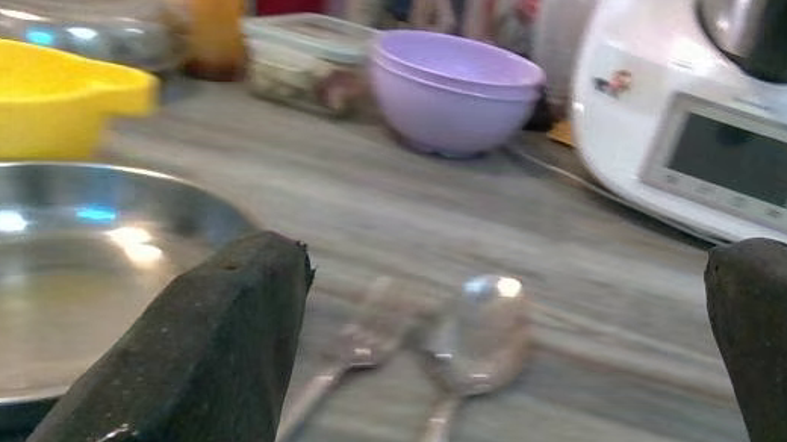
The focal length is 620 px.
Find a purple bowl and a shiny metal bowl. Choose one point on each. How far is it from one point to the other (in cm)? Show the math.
Purple bowl: pixel (450, 94), depth ≈ 45.5 cm
Shiny metal bowl: pixel (79, 274), depth ≈ 23.8 cm
Gap in the image plane ≈ 18.2 cm
Depth gap = 45.5 − 23.8 = 21.7 cm
Distance = √(gap in the image plane² + depth gap²) = √(18.2² + 21.7²) = 28.3 cm
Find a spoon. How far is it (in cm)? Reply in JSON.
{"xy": [442, 409], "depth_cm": 22.9}
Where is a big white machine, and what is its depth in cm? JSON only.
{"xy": [762, 71], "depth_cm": 47.1}
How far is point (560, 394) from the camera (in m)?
0.257
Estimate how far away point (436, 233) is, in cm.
36.9
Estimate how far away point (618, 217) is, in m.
0.477
